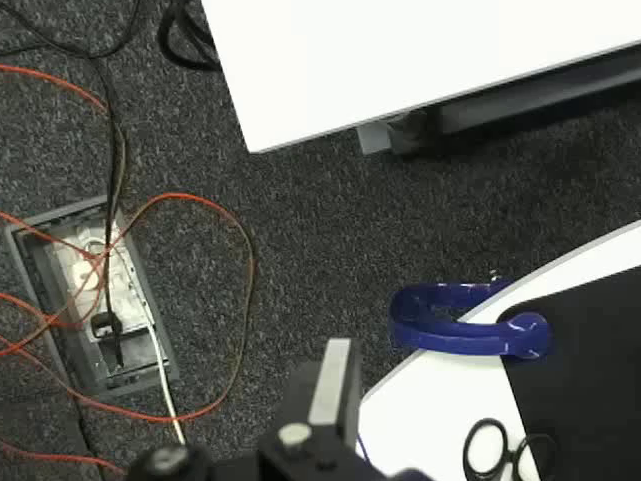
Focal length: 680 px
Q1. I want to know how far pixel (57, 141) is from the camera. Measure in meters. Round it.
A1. That's 1.22 m.

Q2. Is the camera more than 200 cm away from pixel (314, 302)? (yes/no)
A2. No.

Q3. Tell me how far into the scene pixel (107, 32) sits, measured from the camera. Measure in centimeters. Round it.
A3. Somewhere near 119 cm.

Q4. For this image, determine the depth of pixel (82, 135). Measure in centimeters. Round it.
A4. Roughly 121 cm from the viewpoint.

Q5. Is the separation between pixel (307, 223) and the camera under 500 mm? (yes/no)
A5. No.

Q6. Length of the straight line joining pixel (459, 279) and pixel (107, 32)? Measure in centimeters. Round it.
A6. Roughly 70 cm in a straight line.

